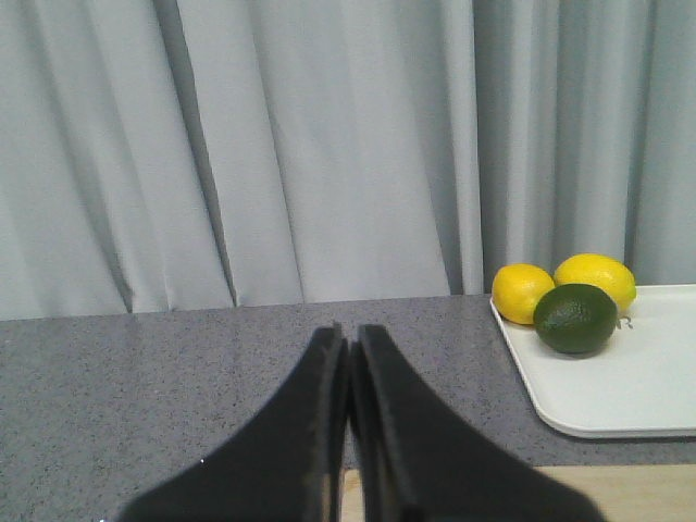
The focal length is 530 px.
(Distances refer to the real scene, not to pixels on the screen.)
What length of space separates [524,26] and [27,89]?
57.0 cm

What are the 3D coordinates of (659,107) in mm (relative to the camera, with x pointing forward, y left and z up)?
(652, -376, 157)

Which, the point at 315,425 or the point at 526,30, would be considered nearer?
the point at 315,425

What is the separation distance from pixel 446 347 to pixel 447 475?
0.515 meters

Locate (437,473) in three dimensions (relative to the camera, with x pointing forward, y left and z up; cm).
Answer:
(6.4, -1.1, -2.8)

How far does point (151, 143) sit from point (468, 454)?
630 millimetres

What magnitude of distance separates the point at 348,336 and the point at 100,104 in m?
0.396

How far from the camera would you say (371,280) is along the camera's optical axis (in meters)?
0.690

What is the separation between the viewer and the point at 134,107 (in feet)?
2.027

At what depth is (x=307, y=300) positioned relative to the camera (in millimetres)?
703

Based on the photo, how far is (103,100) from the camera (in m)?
0.628

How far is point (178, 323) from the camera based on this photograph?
669mm

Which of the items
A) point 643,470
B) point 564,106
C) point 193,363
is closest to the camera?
point 643,470

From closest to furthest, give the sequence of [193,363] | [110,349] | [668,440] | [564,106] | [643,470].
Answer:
[643,470] < [668,440] < [193,363] < [110,349] < [564,106]

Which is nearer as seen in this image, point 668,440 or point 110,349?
point 668,440

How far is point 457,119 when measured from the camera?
2.044 feet

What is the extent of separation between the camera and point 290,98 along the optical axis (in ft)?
2.063

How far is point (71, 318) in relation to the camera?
0.707 m

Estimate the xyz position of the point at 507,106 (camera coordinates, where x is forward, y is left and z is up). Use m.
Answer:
(0.637, -0.188, 0.156)

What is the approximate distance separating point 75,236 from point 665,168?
0.741 metres

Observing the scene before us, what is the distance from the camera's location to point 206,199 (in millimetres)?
670

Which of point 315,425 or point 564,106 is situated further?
point 564,106

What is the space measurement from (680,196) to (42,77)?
77.9cm
